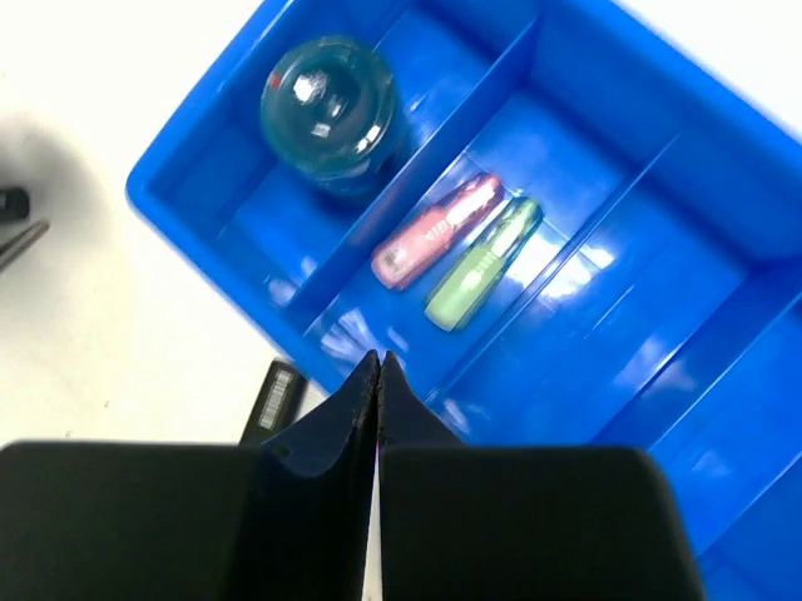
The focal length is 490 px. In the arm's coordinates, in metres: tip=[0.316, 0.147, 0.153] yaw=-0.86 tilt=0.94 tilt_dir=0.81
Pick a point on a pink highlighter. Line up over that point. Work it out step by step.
Pink highlighter: pixel (424, 241)
Spot straight below the gripper: (424, 348)
Gap right in the image ~ 0.001 m
Gap up in the image ~ 0.058 m
Image right, in the arm's axes = (cos(yaw), sin(yaw)) = (cos(-0.86), sin(-0.86)) = (0.652, -0.758)
Image up, in the arm's axes = (-sin(yaw), cos(yaw)) = (0.758, 0.652)
Move = gap right * image right + gap up * image up = 0.001 * (0.652, -0.758) + 0.058 * (0.758, 0.652) = (0.045, 0.037) m
Target = tip + move = (0.316, 0.147) + (0.045, 0.037) = (0.361, 0.184) m
Distance to move = sqrt(0.045**2 + 0.037**2) = 0.058 m
Already lined up (within 0.02 m)? 0.058 >= 0.02, so no
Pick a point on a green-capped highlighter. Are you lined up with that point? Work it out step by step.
Green-capped highlighter: pixel (469, 282)
Spot straight below the gripper: (424, 348)
Gap right in the image ~ 0.026 m
Gap up in the image ~ 0.036 m
Image right, in the arm's axes = (cos(yaw), sin(yaw)) = (cos(-0.86), sin(-0.86)) = (0.652, -0.758)
Image up, in the arm's axes = (-sin(yaw), cos(yaw)) = (0.758, 0.652)
Move = gap right * image right + gap up * image up = 0.026 * (0.652, -0.758) + 0.036 * (0.758, 0.652) = (0.044, 0.004) m
Target = tip + move = (0.316, 0.147) + (0.044, 0.004) = (0.360, 0.151) m
Distance to move = sqrt(0.044**2 + 0.004**2) = 0.044 m
Lined up (within 0.02 m)? 0.044 >= 0.02, so no
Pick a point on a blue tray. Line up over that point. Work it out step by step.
Blue tray: pixel (642, 324)
Spot straight below the gripper: (424, 348)
Gap right in the image ~ 0.119 m
Gap up in the image ~ 0.014 m
Image right, in the arm's axes = (cos(yaw), sin(yaw)) = (cos(-0.86), sin(-0.86)) = (0.652, -0.758)
Image up, in the arm's axes = (-sin(yaw), cos(yaw)) = (0.758, 0.652)
Move = gap right * image right + gap up * image up = 0.119 * (0.652, -0.758) + 0.014 * (0.758, 0.652) = (0.088, -0.081) m
Target = tip + move = (0.316, 0.147) + (0.088, -0.081) = (0.404, 0.066) m
Distance to move = sqrt(0.088**2 + (-0.081)**2) = 0.120 m
Already lined up (within 0.02 m)? 0.120 >= 0.02, so no
